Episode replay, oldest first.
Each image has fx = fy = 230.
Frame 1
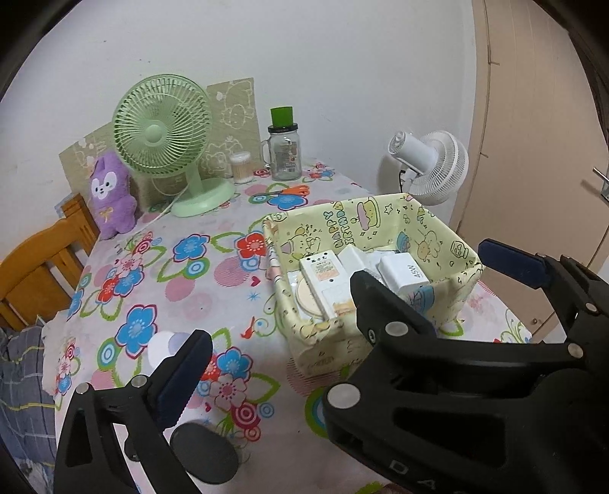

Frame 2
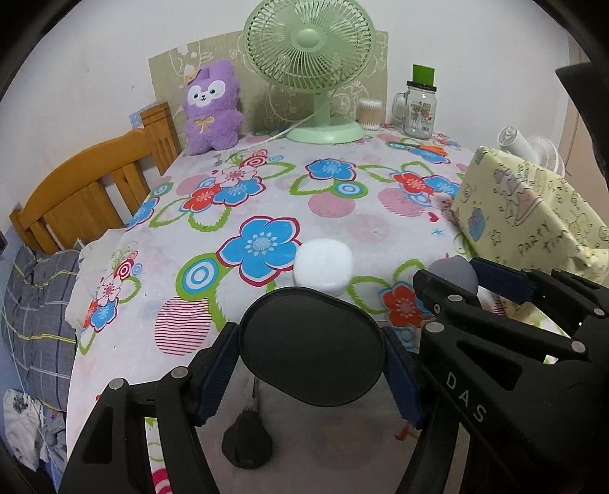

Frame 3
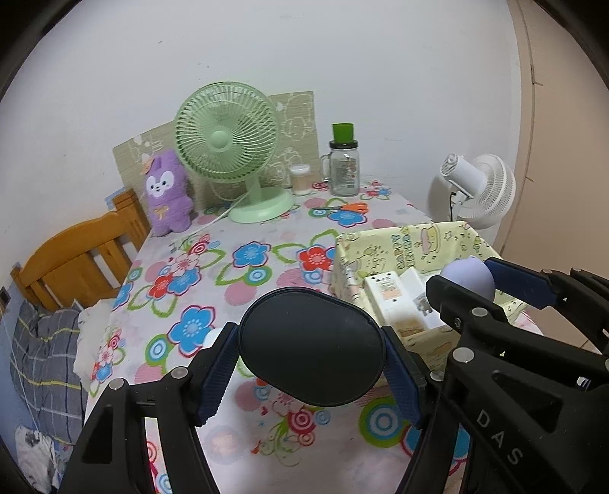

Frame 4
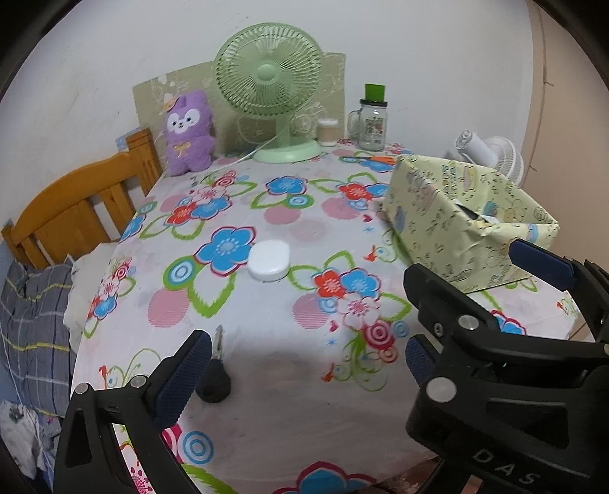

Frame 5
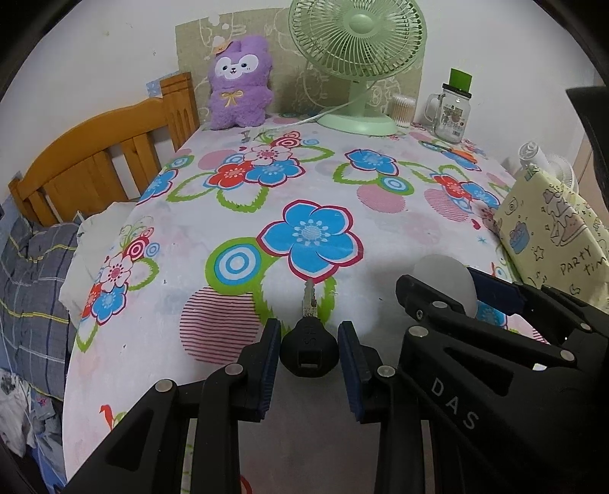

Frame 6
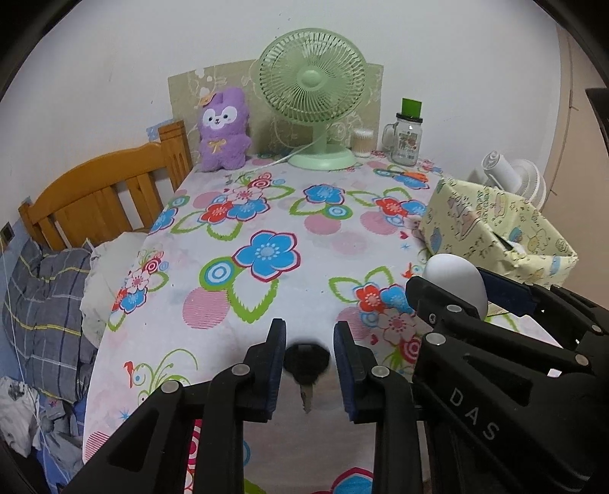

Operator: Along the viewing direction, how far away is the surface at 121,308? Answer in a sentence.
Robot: The camera is separated from the surface at 121,308 by 22.4cm.
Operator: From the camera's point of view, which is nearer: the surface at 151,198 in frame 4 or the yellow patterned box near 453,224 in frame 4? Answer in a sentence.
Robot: Of the surface at 151,198 in frame 4 and the yellow patterned box near 453,224 in frame 4, the shallower in depth is the yellow patterned box near 453,224 in frame 4.
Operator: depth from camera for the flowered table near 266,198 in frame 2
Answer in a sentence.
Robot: The camera depth at the flowered table near 266,198 in frame 2 is 28.1cm.
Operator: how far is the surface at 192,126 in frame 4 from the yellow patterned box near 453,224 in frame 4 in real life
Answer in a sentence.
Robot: distance from the yellow patterned box near 453,224 in frame 4 to the surface at 192,126 in frame 4 is roughly 56.0cm
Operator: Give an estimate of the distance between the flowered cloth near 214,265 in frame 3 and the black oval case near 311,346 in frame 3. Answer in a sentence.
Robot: Taking depth into account, the flowered cloth near 214,265 in frame 3 and the black oval case near 311,346 in frame 3 are 36.0cm apart.
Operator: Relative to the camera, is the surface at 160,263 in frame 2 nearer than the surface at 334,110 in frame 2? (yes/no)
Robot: Yes
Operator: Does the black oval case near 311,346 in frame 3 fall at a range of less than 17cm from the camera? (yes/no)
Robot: Yes
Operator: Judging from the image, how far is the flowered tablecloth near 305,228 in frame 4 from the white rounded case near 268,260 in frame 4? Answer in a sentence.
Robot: The distance separating the flowered tablecloth near 305,228 in frame 4 and the white rounded case near 268,260 in frame 4 is roughly 8.7cm.
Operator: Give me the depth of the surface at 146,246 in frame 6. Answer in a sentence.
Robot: The surface at 146,246 in frame 6 is at a depth of 31.1cm.
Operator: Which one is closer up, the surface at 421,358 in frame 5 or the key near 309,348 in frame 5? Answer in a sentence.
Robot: For the surface at 421,358 in frame 5 versus the key near 309,348 in frame 5, closer to the camera is the surface at 421,358 in frame 5.
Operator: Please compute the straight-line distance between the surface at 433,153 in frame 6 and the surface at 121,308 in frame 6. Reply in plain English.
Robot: Straight-line distance, the surface at 433,153 in frame 6 to the surface at 121,308 in frame 6: 91.4cm.
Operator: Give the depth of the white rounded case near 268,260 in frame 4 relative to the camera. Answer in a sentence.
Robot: The camera depth at the white rounded case near 268,260 in frame 4 is 24.0cm.
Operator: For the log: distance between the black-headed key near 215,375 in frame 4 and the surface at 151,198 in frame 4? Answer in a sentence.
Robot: Taking depth into account, the black-headed key near 215,375 in frame 4 and the surface at 151,198 in frame 4 are 43.8cm apart.
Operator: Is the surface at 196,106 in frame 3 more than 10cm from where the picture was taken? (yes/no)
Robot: Yes
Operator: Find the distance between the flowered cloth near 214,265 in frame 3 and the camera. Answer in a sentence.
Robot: The flowered cloth near 214,265 in frame 3 has a depth from the camera of 41.7cm.
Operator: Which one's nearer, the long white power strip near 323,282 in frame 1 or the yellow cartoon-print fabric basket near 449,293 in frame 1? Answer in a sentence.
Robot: Looking at the long white power strip near 323,282 in frame 1 and the yellow cartoon-print fabric basket near 449,293 in frame 1, what sits nearer the lens is the yellow cartoon-print fabric basket.
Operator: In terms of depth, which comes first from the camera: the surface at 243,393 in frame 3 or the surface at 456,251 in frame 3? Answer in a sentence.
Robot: Checking the surface at 243,393 in frame 3 against the surface at 456,251 in frame 3, the one with less depth is the surface at 243,393 in frame 3.
